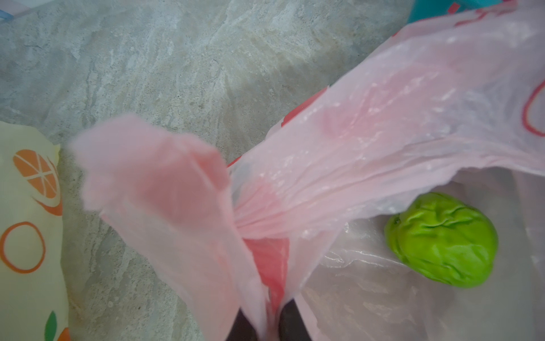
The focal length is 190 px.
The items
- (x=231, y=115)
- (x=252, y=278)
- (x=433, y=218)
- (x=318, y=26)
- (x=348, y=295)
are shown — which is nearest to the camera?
(x=252, y=278)

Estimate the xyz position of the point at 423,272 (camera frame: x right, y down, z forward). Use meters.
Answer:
(0.129, 0.077, 0.158)

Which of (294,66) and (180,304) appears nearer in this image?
(180,304)

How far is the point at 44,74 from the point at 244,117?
28.5 centimetres

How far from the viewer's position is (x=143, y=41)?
0.265 meters

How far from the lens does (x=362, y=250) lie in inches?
7.56

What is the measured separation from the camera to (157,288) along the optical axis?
198 millimetres

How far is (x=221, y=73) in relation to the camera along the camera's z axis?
9.81 inches

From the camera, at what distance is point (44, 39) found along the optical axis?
27.4cm

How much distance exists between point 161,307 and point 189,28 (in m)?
0.325

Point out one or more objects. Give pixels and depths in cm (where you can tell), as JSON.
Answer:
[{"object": "green apple", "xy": [442, 238], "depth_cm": 14.4}, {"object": "pink bag", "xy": [383, 118]}]

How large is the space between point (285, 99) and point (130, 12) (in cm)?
26.2

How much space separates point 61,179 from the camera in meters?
0.227

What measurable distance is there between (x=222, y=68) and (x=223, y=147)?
10.3 cm

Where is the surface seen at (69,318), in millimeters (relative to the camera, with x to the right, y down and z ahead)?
(-204, 139, 195)

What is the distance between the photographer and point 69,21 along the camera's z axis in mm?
279

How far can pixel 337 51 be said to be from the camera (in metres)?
0.249

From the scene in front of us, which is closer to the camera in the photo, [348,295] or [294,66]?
[348,295]
